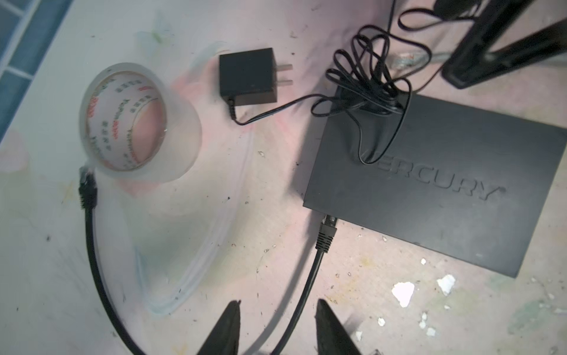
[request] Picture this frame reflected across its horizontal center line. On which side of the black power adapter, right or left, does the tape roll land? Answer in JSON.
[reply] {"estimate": "left"}
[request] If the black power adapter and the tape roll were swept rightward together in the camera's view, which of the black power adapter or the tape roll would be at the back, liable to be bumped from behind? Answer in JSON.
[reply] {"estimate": "the tape roll"}
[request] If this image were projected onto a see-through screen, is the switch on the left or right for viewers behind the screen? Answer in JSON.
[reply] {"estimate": "left"}
